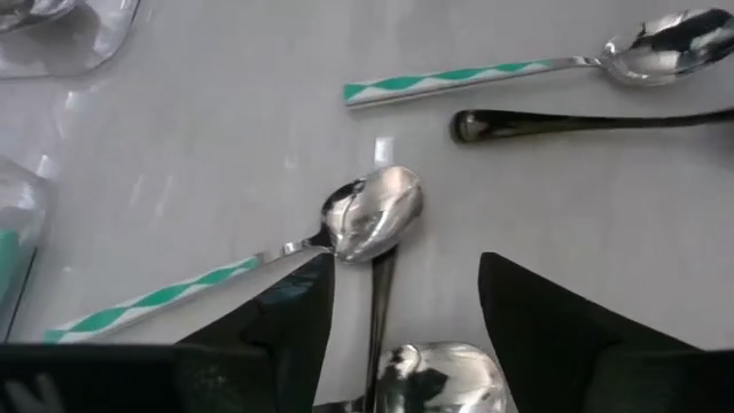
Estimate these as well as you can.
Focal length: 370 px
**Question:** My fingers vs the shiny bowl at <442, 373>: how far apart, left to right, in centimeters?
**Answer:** right 1.5 centimeters

